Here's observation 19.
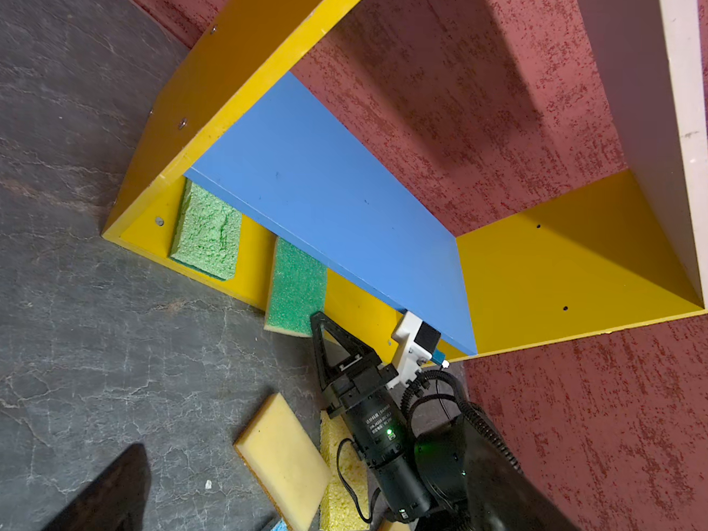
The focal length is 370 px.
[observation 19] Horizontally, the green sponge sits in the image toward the left.
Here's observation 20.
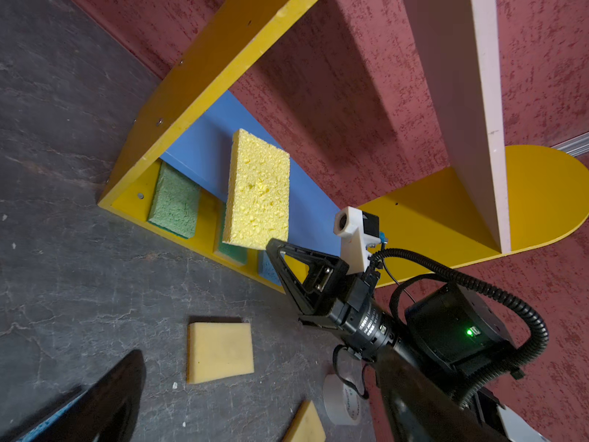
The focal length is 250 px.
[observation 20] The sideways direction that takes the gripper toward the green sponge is left.
